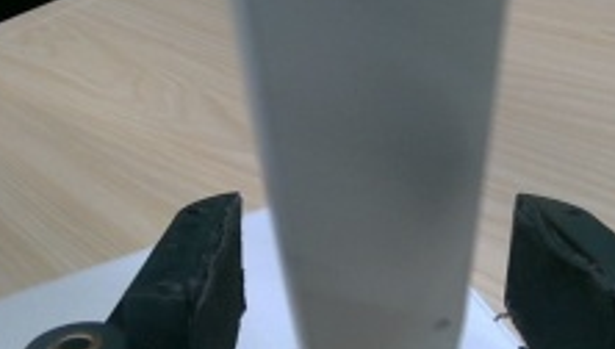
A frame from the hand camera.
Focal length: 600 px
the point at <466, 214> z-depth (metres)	0.110
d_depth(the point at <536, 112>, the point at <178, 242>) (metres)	0.197
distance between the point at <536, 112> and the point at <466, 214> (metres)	0.195
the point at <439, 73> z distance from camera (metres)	0.101
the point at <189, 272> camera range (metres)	0.077
